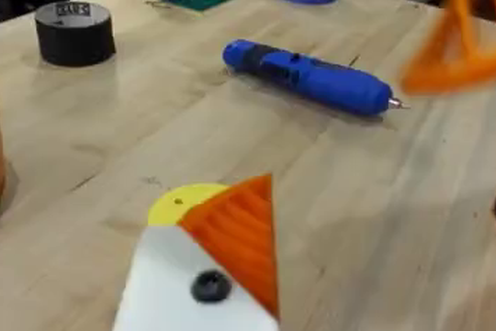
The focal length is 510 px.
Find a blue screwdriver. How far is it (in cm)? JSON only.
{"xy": [309, 74], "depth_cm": 57.2}
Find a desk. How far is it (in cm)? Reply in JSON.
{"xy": [383, 207], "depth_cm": 45.0}
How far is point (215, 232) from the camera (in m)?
0.159
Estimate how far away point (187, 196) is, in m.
0.408
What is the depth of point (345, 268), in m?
0.385
